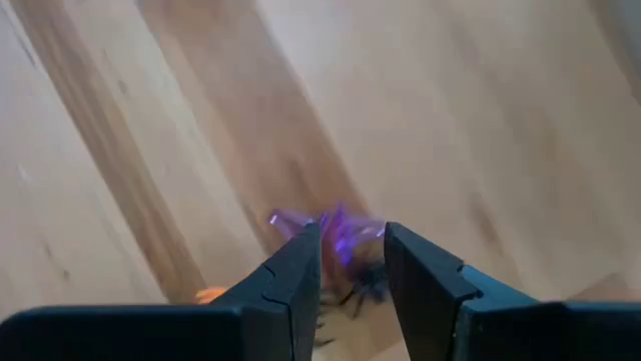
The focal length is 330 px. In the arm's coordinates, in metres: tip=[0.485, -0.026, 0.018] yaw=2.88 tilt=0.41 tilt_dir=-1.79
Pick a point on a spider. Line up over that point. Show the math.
Spider: pixel (363, 286)
Where the gripper would land: (353, 230)
Offset right in the image ≈ 0.004 m
Offset up in the image ≈ -0.022 m
Image right, in the arm's axes = (cos(yaw), sin(yaw)) = (cos(2.88), sin(2.88)) = (-0.966, 0.259)
Image up, in the arm's axes = (-sin(yaw), cos(yaw)) = (-0.259, -0.966)
Move = offset right * image right + offset up * image up = 0.004 * (-0.966, 0.259) + (-0.022) * (-0.259, -0.966) = (0.002, 0.022) m
New position = tip + move = (0.485, -0.026) + (0.002, 0.022) = (0.487, -0.004) m
Distance to move = sqrt(0.002^2 + 0.022^2) = 0.022 m
Lined up before moving (within 0.02 m)? 0.022 >= 0.02, so no
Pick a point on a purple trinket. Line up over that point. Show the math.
Purple trinket: pixel (336, 230)
Where the gripper would land: (353, 230)
Offset right in the image ≈ -0.007 m
Offset up in the image ≈ 0.000 m
Image right, in the arm's axes = (cos(yaw), sin(yaw)) = (cos(2.88), sin(2.88)) = (-0.966, 0.259)
Image up, in the arm's axes = (-sin(yaw), cos(yaw)) = (-0.259, -0.966)
Move = offset right * image right + offset up * image up = -0.007 * (-0.966, 0.259) + 0.000 * (-0.259, -0.966) = (0.007, -0.002) m
New position = tip + move = (0.485, -0.026) + (0.007, -0.002) = (0.492, -0.028) m
Distance to move = sqrt(0.007^2 + (-0.002)^2) = 0.007 m
Lined up before moving (within 0.02 m)? 0.007 < 0.02, so yes
